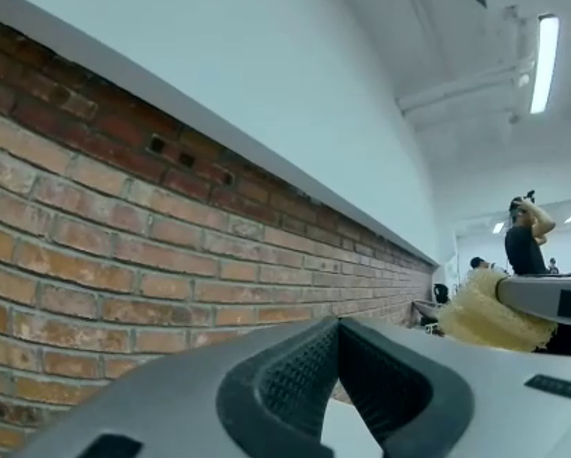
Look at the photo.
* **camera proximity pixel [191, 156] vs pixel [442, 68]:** Pixel [191, 156].
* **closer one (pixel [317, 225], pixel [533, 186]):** Pixel [317, 225].
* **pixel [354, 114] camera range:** 883 mm.
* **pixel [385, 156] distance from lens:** 1141 mm.
